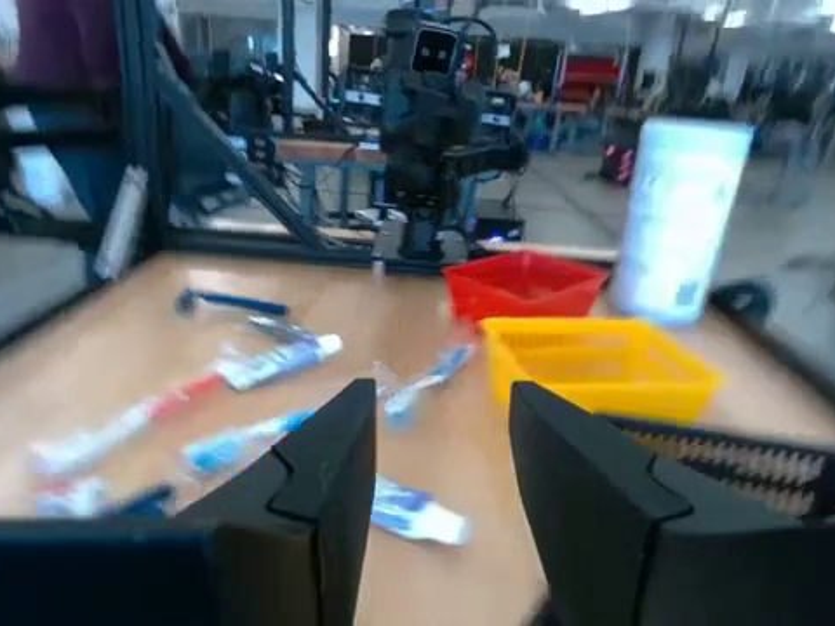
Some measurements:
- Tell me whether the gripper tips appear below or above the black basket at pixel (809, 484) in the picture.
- The gripper tips appear above the black basket at pixel (809, 484) in the picture.
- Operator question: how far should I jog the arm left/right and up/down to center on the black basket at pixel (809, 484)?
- You'd go 240 millimetres to the right and 161 millimetres down.
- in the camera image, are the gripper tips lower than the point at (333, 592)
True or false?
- False.
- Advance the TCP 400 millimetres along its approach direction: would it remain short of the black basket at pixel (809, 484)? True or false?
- False
